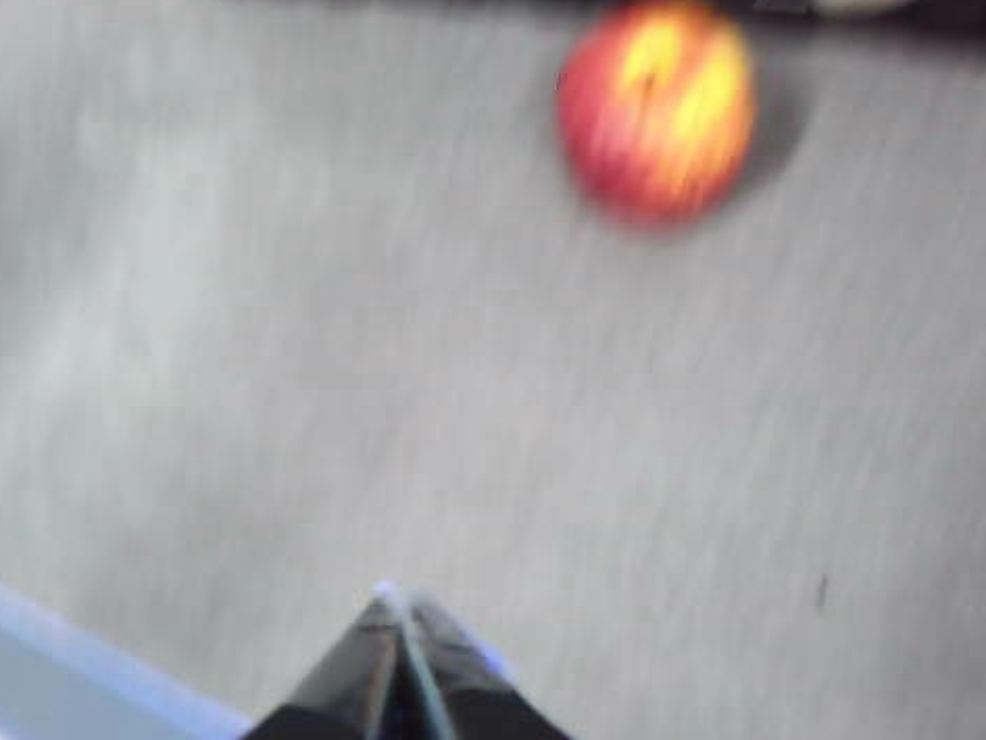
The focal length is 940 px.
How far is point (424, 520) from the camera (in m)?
0.369
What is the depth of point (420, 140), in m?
0.442
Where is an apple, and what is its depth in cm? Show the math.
Pixel: (659, 109)
Edges: (557, 110), (755, 110)
Size in pixels = 755 - 557 = 198 px
Real size ≈ 7.1 cm
Distance from the camera = focal length * real size / size in pixels = 940 * 7.1 / 198 = 33.7 cm
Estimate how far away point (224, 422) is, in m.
0.419
